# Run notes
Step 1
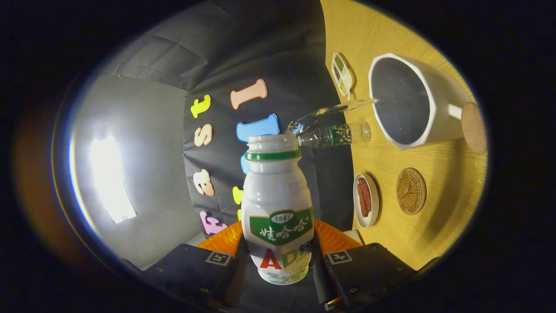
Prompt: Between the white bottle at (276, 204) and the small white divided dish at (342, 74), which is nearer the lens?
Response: The white bottle

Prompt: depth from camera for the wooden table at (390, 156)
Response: Roughly 21 centimetres

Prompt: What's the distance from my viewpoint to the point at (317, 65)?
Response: Roughly 65 centimetres

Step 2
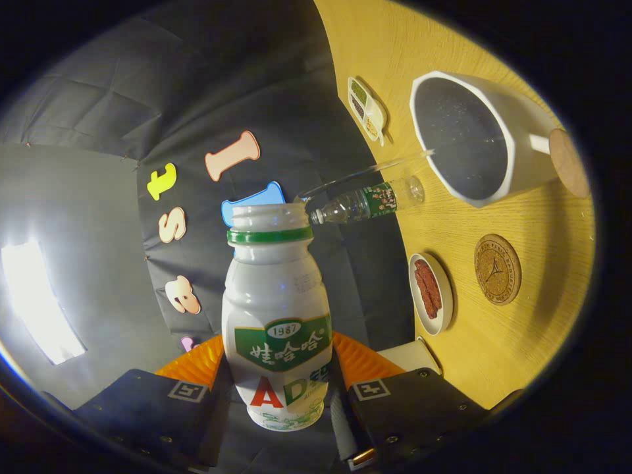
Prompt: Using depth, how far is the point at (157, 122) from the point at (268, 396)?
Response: Roughly 113 centimetres

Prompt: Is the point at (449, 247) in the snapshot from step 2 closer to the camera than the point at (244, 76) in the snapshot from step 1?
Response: Yes

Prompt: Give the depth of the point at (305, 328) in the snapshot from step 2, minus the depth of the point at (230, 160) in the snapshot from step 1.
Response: -79 centimetres

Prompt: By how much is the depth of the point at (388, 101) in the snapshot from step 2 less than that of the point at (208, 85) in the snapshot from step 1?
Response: 55 centimetres

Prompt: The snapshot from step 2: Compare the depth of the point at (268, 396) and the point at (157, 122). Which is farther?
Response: The point at (157, 122)

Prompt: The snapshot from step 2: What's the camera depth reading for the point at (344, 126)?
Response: Roughly 72 centimetres

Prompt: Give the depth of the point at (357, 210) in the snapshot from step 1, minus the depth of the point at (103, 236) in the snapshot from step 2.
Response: -35 centimetres

